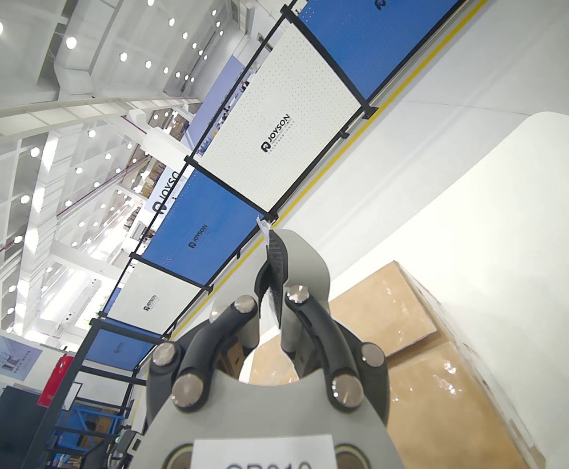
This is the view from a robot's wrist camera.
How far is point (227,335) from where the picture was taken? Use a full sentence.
The z-distance from the camera to point (227,335) is 0.07 m.
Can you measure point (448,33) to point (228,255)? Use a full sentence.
The straight-line distance between point (448,33) and point (228,255) is 3.24 m.
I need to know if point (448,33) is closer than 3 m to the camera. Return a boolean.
True
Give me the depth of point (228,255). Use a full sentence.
Along the camera's viewing axis, point (228,255) is 2.88 m out.
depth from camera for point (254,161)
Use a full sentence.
The camera's distance to point (254,161) comes out to 2.19 m.
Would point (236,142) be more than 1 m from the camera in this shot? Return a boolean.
True
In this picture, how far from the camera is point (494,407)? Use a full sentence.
The picture puts point (494,407) at a depth of 0.14 m.
